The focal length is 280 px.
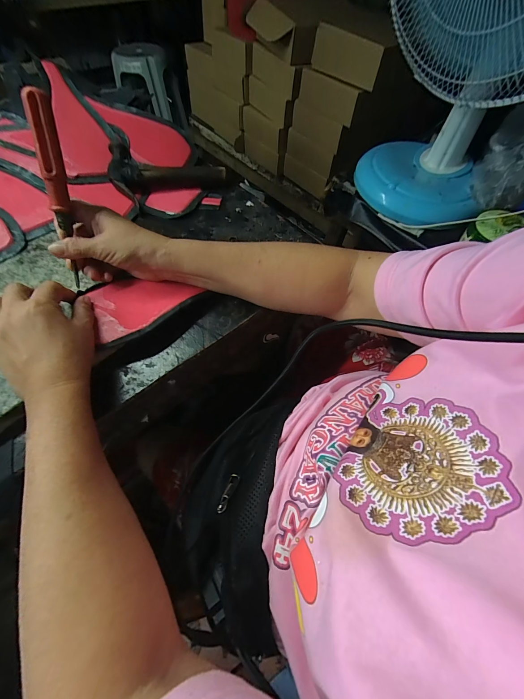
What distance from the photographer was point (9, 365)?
24.5 cm

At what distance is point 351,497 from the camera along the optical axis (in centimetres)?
18.5

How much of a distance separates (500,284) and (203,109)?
1412mm

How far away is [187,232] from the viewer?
42.6cm

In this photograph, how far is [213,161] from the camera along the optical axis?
123.7 centimetres

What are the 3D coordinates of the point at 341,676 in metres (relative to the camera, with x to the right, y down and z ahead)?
(0.035, 0.144, 0.123)

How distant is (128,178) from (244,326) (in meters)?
0.321

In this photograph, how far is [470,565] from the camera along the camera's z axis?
5.21 inches

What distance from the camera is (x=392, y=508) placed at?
0.569 ft

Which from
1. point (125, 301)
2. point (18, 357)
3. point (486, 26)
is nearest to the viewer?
point (18, 357)

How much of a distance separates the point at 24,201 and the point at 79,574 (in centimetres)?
47.1

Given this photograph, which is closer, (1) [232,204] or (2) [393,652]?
(2) [393,652]

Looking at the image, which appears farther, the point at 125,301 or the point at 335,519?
the point at 125,301

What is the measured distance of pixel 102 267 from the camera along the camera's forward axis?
1.055ft

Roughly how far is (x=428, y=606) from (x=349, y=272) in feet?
0.871

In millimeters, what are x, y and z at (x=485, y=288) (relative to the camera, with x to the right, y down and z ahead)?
(158, -43, 198)

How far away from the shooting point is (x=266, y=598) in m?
0.258

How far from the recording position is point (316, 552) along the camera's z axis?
0.574 feet

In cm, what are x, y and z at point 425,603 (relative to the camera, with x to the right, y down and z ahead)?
(7.6, 11.8, 13.0)

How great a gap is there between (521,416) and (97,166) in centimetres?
59.6

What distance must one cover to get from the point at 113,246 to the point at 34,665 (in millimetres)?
307

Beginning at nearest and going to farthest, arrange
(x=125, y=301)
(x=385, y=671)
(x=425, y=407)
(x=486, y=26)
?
(x=385, y=671)
(x=425, y=407)
(x=125, y=301)
(x=486, y=26)

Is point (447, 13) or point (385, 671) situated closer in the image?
point (385, 671)
